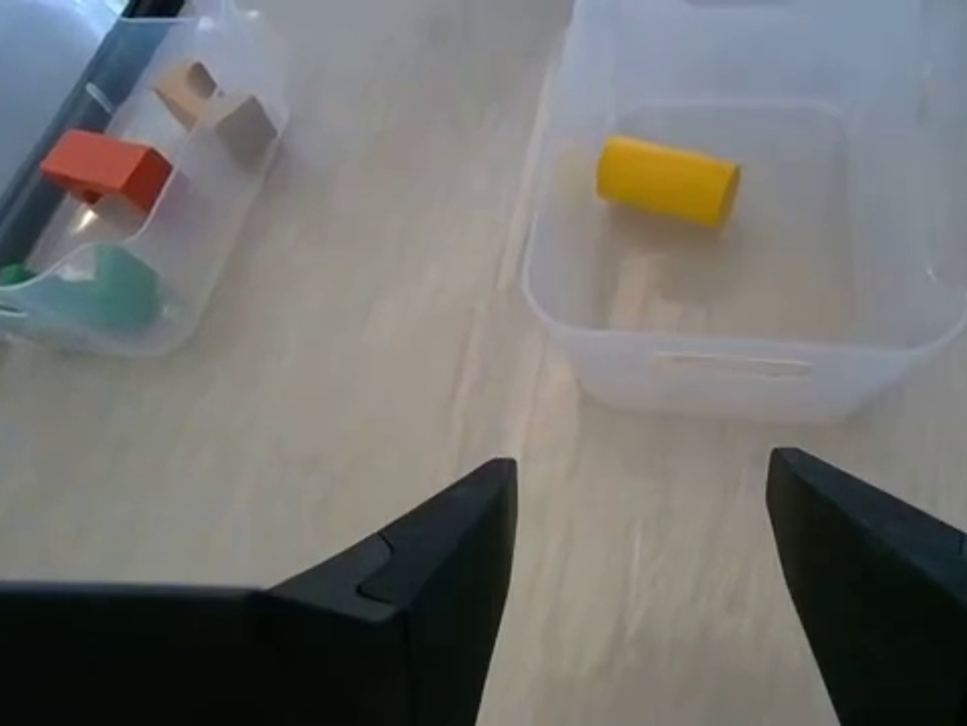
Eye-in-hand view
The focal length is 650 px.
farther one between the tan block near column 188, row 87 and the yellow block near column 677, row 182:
The tan block.
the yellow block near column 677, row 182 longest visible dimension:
6.3 centimeters.
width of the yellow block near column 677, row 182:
2.9 centimeters.
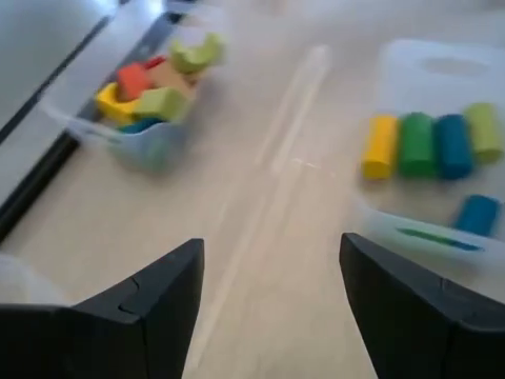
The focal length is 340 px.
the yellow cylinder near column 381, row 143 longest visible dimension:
6.5 centimeters.
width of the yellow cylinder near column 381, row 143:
2.7 centimeters.
